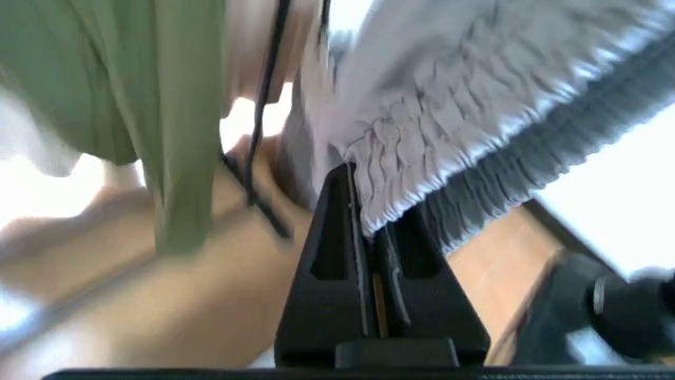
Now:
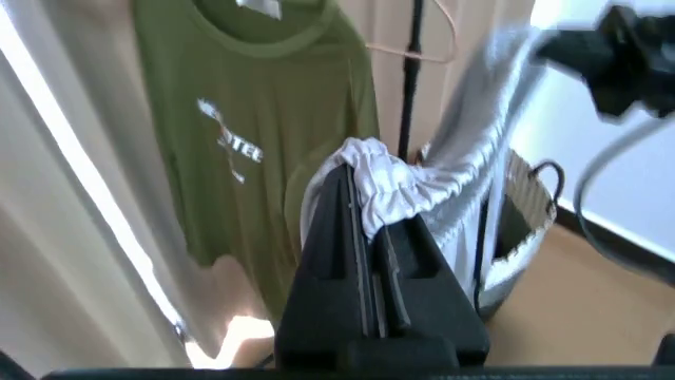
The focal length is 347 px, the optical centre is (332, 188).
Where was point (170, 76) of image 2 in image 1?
out of view
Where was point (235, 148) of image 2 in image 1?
out of view
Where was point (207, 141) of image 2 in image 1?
out of view
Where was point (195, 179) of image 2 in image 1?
out of view
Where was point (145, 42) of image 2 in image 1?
out of view
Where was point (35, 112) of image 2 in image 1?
out of view
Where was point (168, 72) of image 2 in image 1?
out of view
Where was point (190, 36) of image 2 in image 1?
out of view
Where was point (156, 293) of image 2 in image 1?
out of view
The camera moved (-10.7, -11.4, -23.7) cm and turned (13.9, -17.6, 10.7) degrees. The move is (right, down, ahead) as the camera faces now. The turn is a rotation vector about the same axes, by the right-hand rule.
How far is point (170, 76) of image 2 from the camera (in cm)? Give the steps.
Match in image 1: out of view, so can't triangulate
Estimated depth ≈ 46.6 cm
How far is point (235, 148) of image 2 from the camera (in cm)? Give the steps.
Match in image 1: out of view, so can't triangulate
Estimated depth ≈ 50.6 cm
